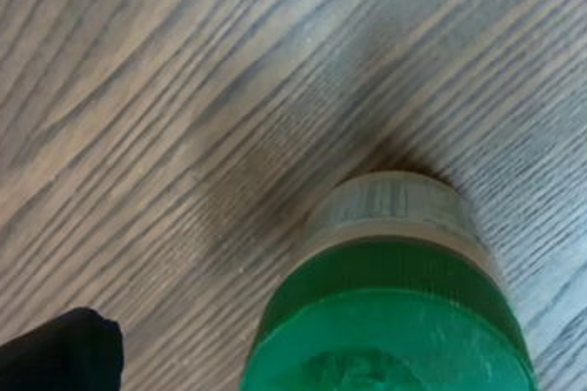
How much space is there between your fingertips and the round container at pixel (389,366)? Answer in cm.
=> 1.2 centimetres
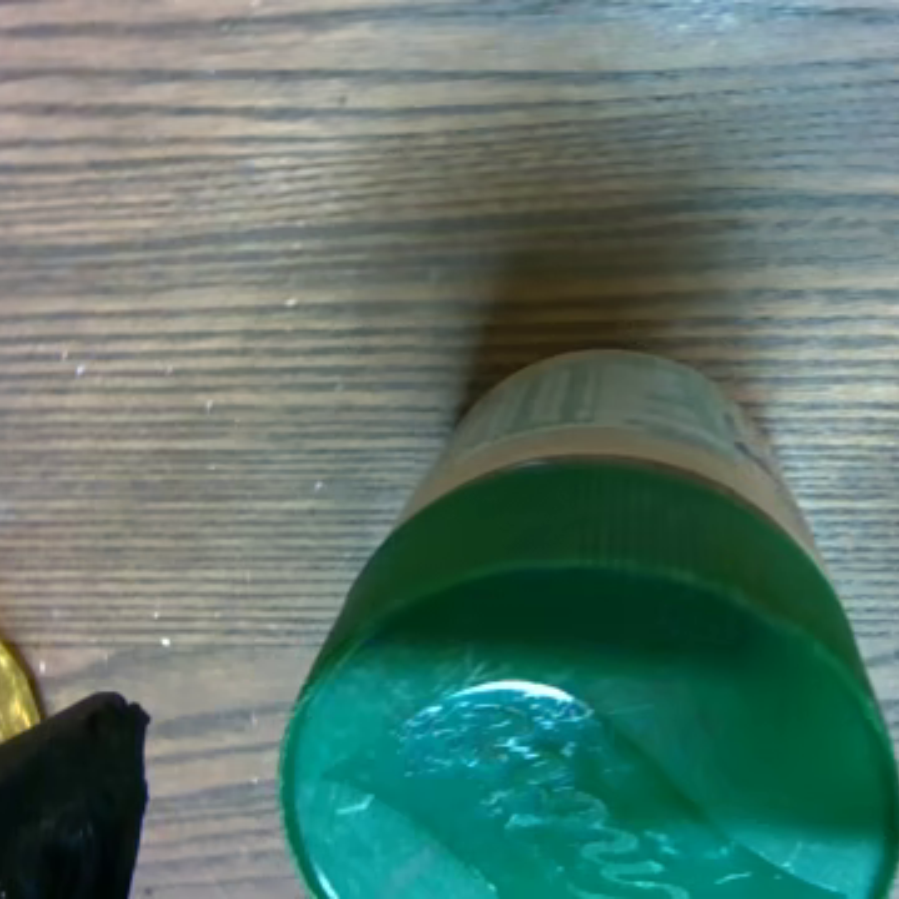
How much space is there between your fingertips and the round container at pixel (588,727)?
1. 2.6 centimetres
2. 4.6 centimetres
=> 1.
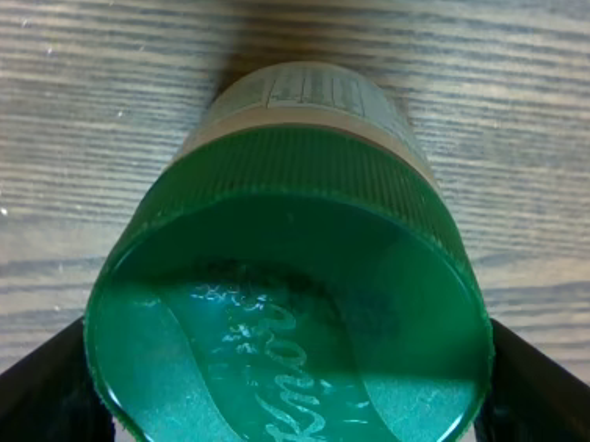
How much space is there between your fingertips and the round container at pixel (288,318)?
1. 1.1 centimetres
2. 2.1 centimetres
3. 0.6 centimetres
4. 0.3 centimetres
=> 2.
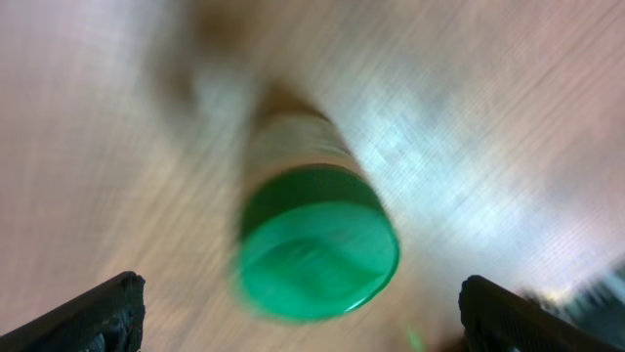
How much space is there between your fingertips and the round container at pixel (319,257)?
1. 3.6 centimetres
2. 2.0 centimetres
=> 2.
